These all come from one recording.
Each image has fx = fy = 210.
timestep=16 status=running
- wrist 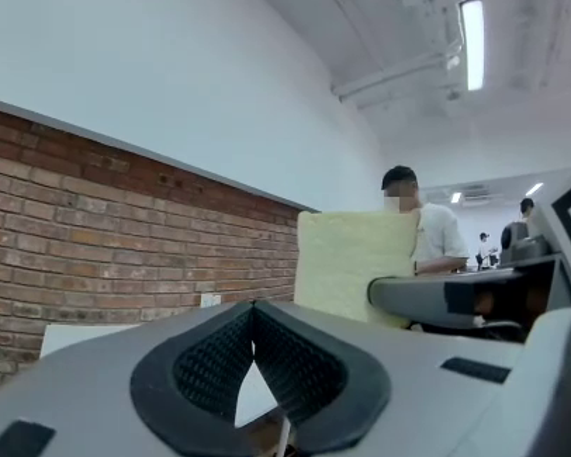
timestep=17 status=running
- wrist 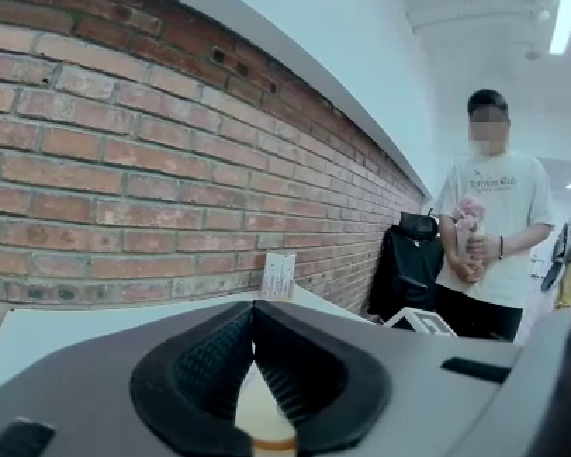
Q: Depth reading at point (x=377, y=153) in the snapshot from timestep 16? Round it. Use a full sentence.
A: The camera's distance to point (x=377, y=153) in the snapshot from timestep 16 comes out to 3.20 m.
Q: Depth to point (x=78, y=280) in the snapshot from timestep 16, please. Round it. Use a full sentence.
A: Point (x=78, y=280) in the snapshot from timestep 16 is at a depth of 0.52 m.
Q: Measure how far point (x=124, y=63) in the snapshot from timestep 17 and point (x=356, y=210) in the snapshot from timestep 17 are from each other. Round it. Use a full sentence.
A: The straight-line distance between point (x=124, y=63) in the snapshot from timestep 17 and point (x=356, y=210) in the snapshot from timestep 17 is 1.06 m.
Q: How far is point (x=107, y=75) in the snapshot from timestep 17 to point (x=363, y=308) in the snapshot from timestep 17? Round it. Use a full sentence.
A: A straight line from point (x=107, y=75) in the snapshot from timestep 17 to point (x=363, y=308) in the snapshot from timestep 17 would be 1.81 m long.
